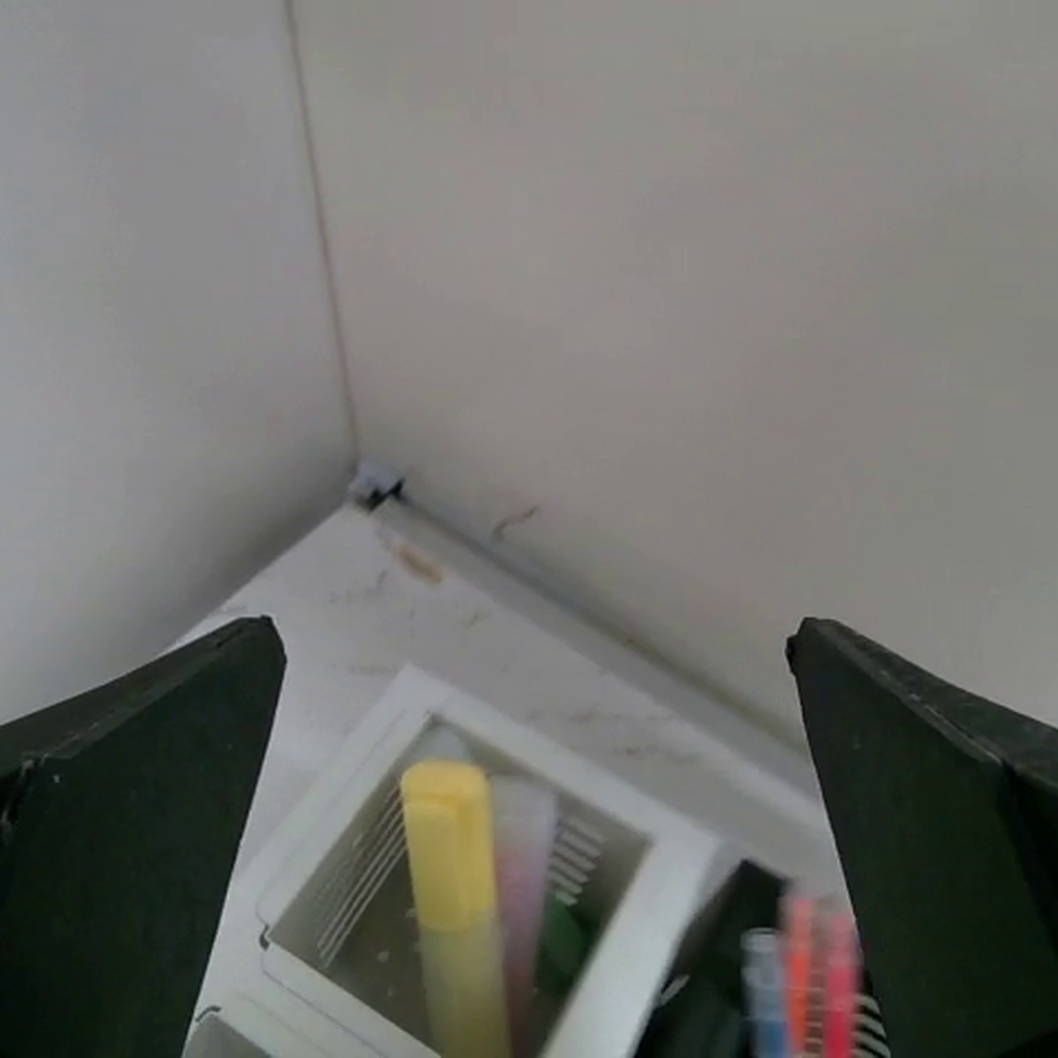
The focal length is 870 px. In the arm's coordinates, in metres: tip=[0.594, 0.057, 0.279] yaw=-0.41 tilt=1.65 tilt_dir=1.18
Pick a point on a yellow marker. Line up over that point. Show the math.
Yellow marker: at (448, 862)
Spot straight below the gripper: (473, 896)
Offset right in the picture ≈ -0.008 m
Offset up in the picture ≈ 0.006 m
Picture right, in the arm's axes = (cos(yaw), sin(yaw)) = (cos(-0.41), sin(-0.41)) = (0.917, -0.399)
Picture up, in the arm's axes = (-sin(yaw), cos(yaw)) = (0.399, 0.917)
Move = offset right * picture right + offset up * picture up = -0.008 * (0.917, -0.399) + 0.006 * (0.399, 0.917) = (-0.005, 0.009) m
Goal = tip + move = (0.594, 0.057) + (-0.005, 0.009) = (0.589, 0.066) m
Distance to move = sqrt((-0.005)^2 + 0.009^2) = 0.010 m
Already lined up (within 0.02 m)? 0.010 < 0.02, so yes
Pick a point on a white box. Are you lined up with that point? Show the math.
White box: at (686, 871)
Spot straight below the gripper: (473, 896)
Offset right in the picture ≈ 0.056 m
Offset up in the picture ≈ 0.006 m
Picture right, in the arm's axes = (cos(yaw), sin(yaw)) = (cos(-0.41), sin(-0.41)) = (0.917, -0.399)
Picture up, in the arm's axes = (-sin(yaw), cos(yaw)) = (0.399, 0.917)
Move = offset right * picture right + offset up * picture up = 0.056 * (0.917, -0.399) + 0.006 * (0.399, 0.917) = (0.054, -0.017) m
Goal = tip + move = (0.594, 0.057) + (0.054, -0.017) = (0.648, 0.040) m
Distance to move = sqrt(0.054^2 + (-0.017)^2) = 0.057 m
Lined up (within 0.02 m)? 0.057 >= 0.02, so no
